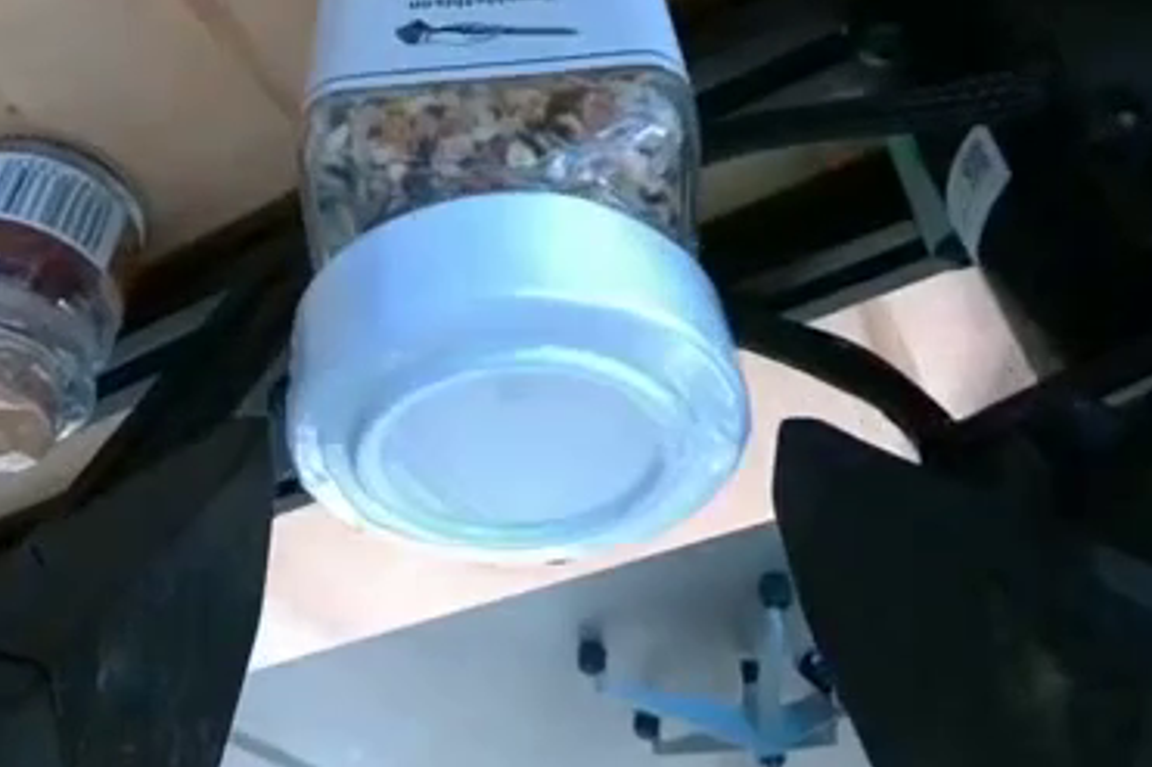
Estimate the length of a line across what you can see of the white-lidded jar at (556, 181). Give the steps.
Real span ≈ 4.3 cm
Edge pixels: (309, 211), (697, 165)
Span in pixels = √((697 - 309)² + (211 - 165)²) = 391 px
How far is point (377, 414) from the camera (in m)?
0.10
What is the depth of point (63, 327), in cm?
18.2
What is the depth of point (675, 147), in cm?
10.7
